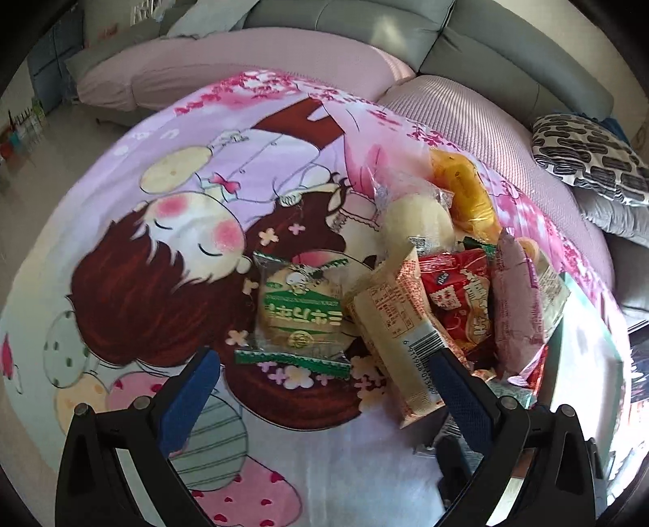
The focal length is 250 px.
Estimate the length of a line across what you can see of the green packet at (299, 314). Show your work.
Real size ≈ 6.1 cm
Edge pixels: (292, 364), (306, 265)
Size in pixels = √((306 − 292)² + (364 − 265)²) = 100 px
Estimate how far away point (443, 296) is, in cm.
14.7
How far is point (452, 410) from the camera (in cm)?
8.0
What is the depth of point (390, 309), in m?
0.124
